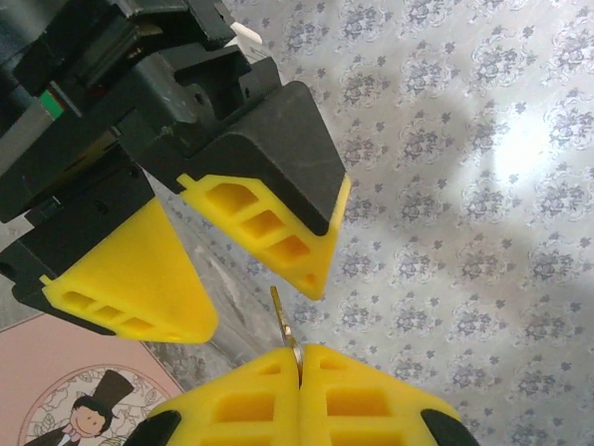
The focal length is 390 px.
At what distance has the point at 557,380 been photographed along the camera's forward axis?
1.762 ft

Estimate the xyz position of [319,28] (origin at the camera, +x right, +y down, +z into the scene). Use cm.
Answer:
(3.2, -28.1, 55.7)

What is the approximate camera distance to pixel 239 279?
671 mm

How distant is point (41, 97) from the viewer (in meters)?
0.084

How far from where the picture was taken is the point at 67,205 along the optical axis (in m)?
0.129

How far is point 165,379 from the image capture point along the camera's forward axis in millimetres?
359

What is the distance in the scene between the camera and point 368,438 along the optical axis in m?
0.059

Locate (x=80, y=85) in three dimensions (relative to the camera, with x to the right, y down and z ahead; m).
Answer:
(-0.048, -0.031, 0.085)

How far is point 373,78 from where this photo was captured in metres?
0.545

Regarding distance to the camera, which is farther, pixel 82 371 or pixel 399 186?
pixel 399 186

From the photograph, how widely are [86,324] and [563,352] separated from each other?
601mm

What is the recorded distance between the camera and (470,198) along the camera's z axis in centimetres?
53.0

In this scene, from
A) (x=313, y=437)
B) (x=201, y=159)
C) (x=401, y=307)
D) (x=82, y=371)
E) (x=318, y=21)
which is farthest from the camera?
(x=401, y=307)

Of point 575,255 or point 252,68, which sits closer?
point 252,68

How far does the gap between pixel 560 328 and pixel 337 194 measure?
554mm

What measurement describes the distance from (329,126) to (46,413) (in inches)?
18.56

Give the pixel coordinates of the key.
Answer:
(285,323)

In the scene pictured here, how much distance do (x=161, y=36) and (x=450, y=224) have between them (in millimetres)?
524
